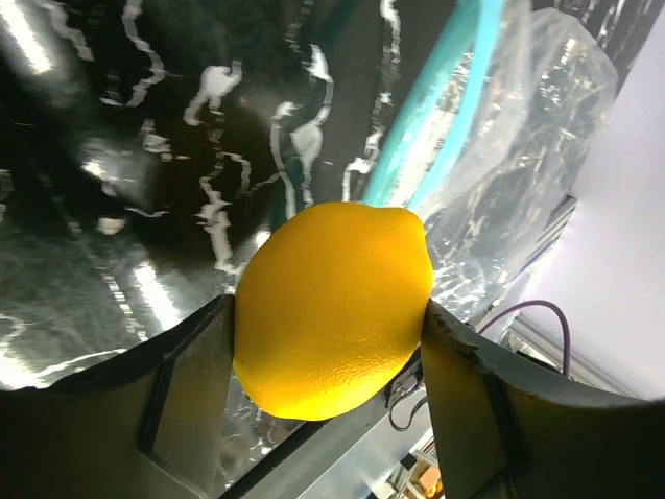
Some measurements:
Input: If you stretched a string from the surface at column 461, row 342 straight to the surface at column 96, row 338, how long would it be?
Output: About 12.9 centimeters.
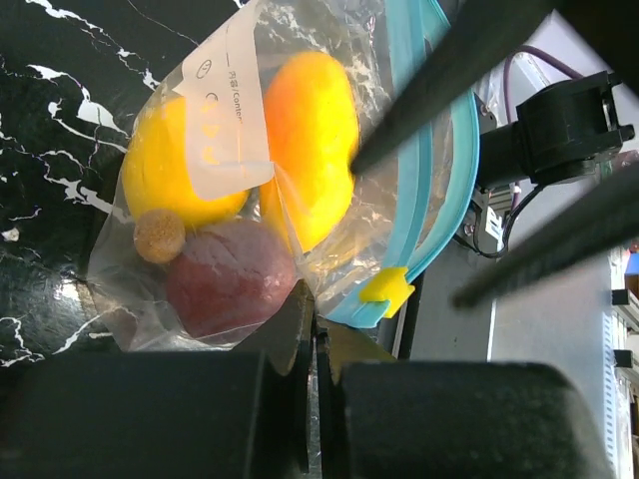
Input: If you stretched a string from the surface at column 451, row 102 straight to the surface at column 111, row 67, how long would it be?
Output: About 22.3 centimeters.
